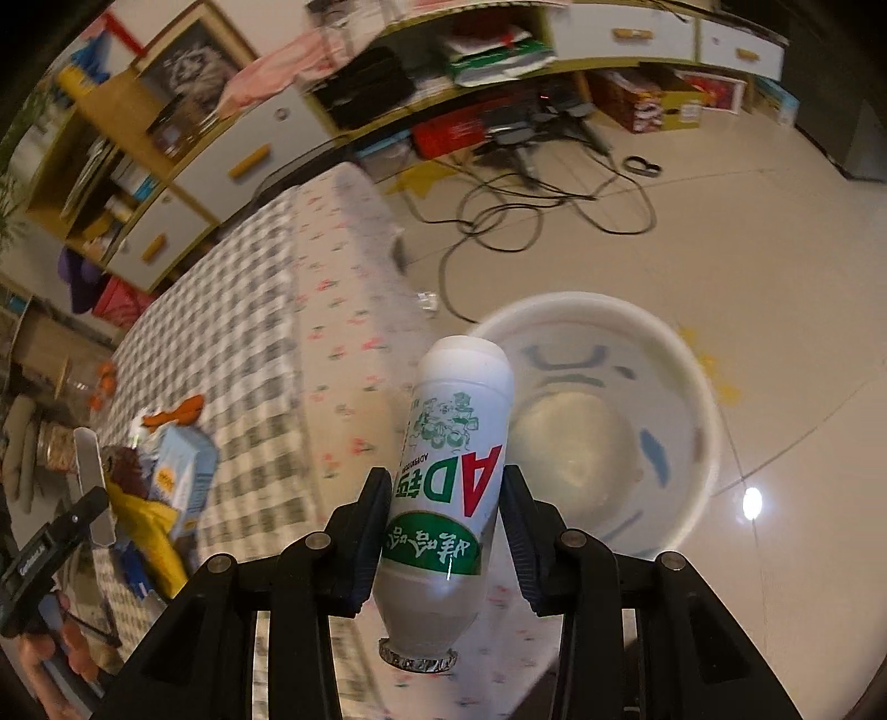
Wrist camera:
- For grasp planning purposes, which is wider in reality, the bottle or the green label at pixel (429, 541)?
= bottle
- Relative to the bottle at pixel (448, 481), how far left/right, up/down and forward/back is the green label at pixel (429, 541), using the camera's directions? In cm, please. Positive means right and up and forward.
= (-0.5, -1.6, -0.9)
